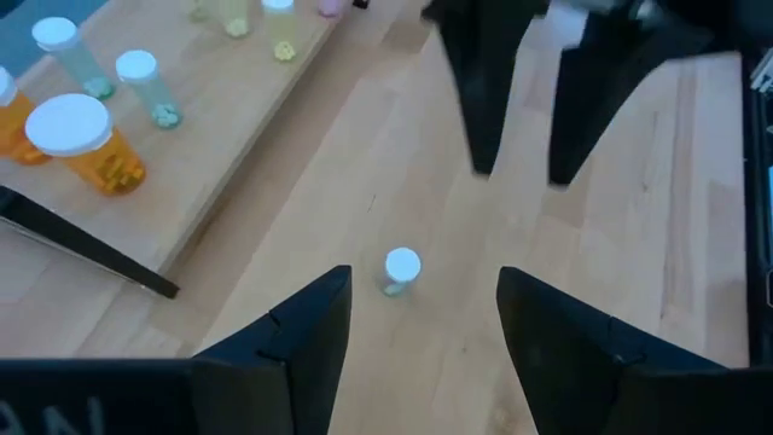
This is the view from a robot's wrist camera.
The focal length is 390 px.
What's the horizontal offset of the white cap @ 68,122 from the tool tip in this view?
left by 21.5 centimetres

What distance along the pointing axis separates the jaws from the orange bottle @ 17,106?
~17.4 centimetres

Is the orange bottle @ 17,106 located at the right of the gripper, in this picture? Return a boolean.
false

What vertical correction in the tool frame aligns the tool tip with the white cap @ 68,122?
up by 3.0 centimetres

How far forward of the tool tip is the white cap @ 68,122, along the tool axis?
~15.5 centimetres

